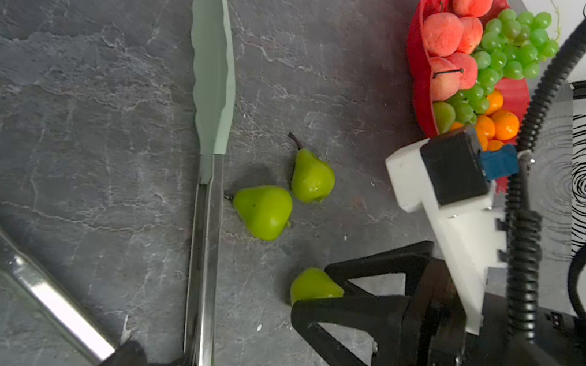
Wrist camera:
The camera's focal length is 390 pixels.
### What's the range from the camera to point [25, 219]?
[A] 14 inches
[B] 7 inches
B

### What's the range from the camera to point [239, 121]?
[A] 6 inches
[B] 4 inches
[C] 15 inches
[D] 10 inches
D

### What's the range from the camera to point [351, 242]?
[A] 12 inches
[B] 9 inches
A

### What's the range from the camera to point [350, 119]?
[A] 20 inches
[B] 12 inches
B

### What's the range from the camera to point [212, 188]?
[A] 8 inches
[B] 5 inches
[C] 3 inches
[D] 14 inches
A

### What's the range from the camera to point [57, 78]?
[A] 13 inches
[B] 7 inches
B

